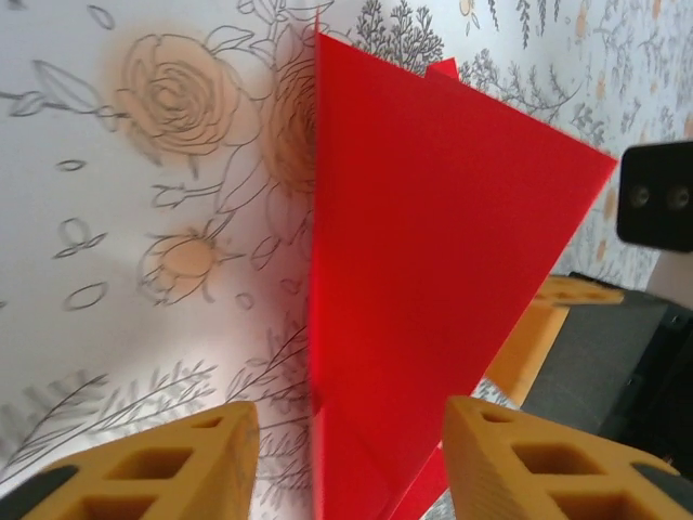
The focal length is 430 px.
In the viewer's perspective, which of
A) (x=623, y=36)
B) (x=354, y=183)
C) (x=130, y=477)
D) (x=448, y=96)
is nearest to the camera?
(x=130, y=477)

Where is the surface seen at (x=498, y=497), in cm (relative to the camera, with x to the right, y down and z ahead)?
(2.3, 3.5, 6.2)

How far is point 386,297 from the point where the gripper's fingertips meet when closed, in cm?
3.3

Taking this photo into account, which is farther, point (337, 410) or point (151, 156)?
point (337, 410)

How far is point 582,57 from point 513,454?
10.67 inches

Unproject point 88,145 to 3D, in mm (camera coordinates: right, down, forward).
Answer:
(-52, -23, 86)

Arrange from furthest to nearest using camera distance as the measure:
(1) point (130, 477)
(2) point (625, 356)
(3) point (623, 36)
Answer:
1. (3) point (623, 36)
2. (2) point (625, 356)
3. (1) point (130, 477)

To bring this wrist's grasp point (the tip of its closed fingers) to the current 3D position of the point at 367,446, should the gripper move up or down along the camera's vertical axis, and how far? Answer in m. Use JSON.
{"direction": "down", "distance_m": 0.020}

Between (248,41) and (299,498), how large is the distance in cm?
14.6

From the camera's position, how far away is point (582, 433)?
7.1 centimetres

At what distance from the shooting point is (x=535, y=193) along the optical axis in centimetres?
8.4

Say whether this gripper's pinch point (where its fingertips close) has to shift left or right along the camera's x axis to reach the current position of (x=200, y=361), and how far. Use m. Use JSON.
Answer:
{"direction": "left", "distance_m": 0.039}

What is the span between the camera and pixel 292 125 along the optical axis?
120 mm

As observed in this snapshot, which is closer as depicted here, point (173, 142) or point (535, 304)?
point (173, 142)

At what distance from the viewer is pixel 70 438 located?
0.308 feet

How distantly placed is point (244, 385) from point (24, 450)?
0.172ft

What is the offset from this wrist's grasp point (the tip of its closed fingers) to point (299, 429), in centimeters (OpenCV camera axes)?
(-1.6, 2.2, 5.0)

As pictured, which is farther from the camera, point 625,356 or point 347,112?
point 625,356

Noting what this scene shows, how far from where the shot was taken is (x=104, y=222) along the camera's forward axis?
3.59 inches

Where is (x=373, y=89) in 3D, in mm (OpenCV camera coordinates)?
(8, -43, 106)

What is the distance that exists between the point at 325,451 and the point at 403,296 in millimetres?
64

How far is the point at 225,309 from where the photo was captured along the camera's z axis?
11.6cm

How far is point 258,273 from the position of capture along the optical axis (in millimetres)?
121

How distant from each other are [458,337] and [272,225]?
59mm

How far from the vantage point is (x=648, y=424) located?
0.147 meters

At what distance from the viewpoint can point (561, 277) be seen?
17.5 cm

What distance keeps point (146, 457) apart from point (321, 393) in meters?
0.070
